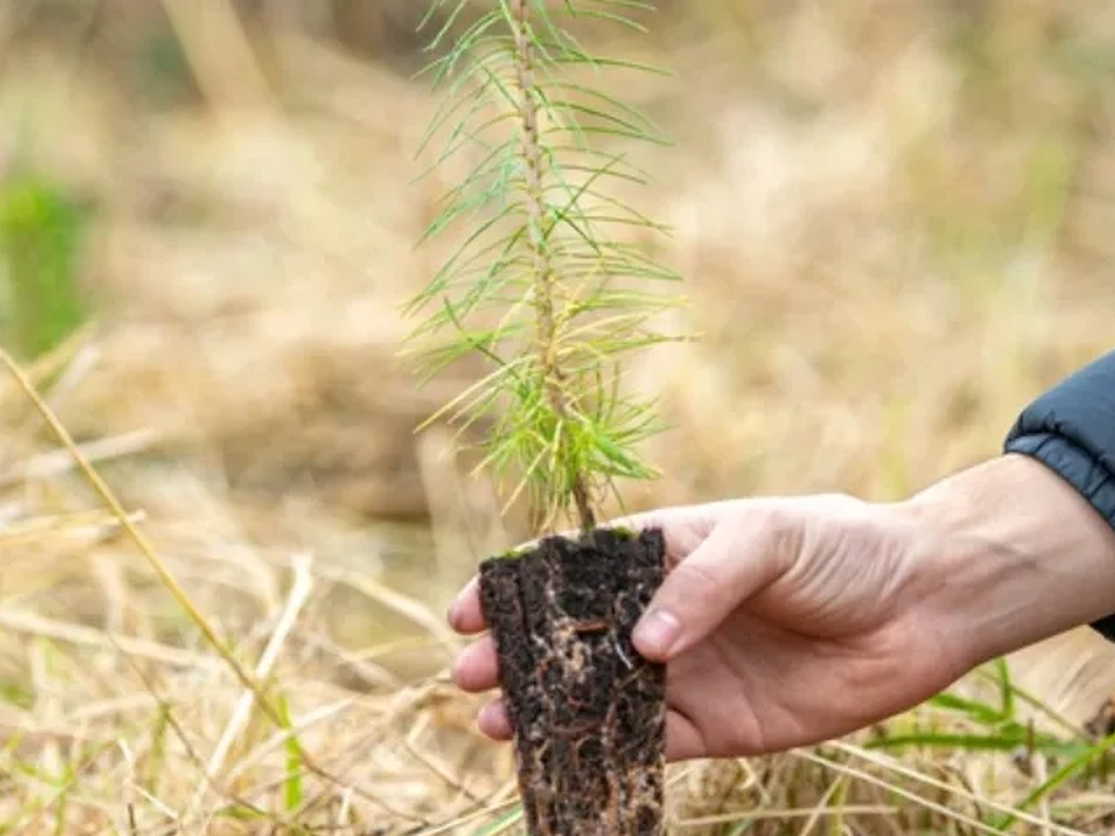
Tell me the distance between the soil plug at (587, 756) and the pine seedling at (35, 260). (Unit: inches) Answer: 47.7 in
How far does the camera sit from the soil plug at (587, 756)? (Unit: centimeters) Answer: 122.5 cm
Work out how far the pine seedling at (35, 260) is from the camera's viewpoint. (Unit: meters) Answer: 2.313 m
